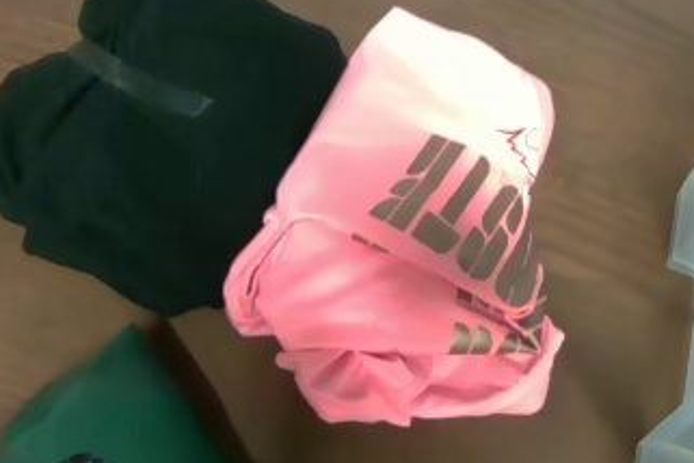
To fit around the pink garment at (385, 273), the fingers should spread 13.6 cm.
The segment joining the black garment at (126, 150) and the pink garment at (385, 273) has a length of 12.7 cm.
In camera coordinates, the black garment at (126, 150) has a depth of 30.9 cm.
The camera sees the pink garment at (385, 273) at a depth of 30.9 cm.
